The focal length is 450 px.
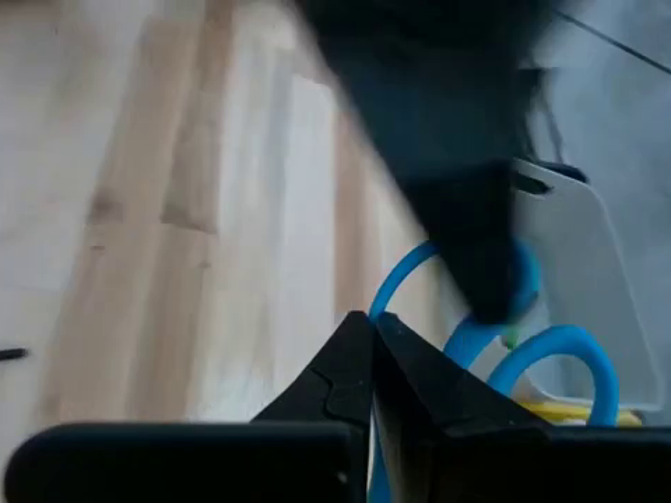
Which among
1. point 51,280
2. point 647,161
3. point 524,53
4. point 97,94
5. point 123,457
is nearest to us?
point 123,457

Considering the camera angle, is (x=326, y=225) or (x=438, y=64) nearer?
(x=438, y=64)

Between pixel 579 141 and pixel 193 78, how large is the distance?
250.6cm

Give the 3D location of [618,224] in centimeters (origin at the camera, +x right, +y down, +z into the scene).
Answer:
(138.7, -13.3, 223.0)

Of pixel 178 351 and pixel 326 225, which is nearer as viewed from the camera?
pixel 178 351

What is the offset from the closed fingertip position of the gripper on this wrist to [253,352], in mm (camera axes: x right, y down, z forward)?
(-63, 48, 190)

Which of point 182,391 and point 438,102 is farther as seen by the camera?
point 182,391

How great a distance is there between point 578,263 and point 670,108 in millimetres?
3552

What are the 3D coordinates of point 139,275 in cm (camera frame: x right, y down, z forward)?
(-12.6, 1.6, 28.8)

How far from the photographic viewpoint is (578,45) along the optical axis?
290.3 cm

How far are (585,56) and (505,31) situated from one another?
3.408m

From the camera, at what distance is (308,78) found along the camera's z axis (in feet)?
1.426

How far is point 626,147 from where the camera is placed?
262.3 cm

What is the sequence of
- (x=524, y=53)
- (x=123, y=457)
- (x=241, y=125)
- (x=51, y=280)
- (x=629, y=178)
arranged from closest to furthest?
(x=123, y=457)
(x=524, y=53)
(x=51, y=280)
(x=241, y=125)
(x=629, y=178)

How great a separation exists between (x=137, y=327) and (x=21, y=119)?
0.532 feet

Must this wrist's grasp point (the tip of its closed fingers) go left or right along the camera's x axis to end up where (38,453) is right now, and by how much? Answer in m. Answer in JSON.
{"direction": "left", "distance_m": 0.032}

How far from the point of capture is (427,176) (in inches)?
3.93

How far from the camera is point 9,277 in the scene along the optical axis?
25.5 centimetres

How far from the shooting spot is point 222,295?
0.306m

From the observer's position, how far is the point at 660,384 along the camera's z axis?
13.20 inches

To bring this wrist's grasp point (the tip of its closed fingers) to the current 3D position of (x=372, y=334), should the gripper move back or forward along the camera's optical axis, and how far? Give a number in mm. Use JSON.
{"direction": "back", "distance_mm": 18}

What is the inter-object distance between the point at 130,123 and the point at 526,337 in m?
0.374

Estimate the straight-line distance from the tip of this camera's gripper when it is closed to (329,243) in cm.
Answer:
25.6

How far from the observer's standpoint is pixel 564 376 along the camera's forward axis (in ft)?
1.331

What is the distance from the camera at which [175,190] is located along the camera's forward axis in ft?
1.061

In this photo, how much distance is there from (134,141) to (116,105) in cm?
3.3

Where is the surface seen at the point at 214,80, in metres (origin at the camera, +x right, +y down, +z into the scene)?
(-0.103, -0.145, 0.383)
